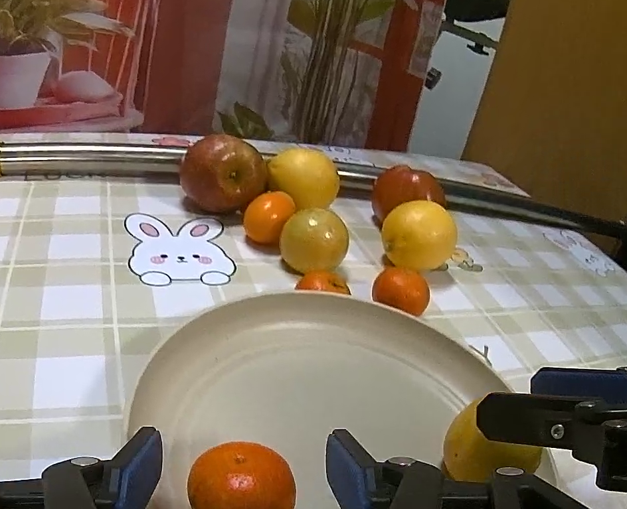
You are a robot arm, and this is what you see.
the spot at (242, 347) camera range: 25.4 cm
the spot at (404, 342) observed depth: 28.1 cm
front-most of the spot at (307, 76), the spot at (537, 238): the spot at (537, 238)
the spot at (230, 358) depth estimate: 24.5 cm
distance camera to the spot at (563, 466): 24.4 cm
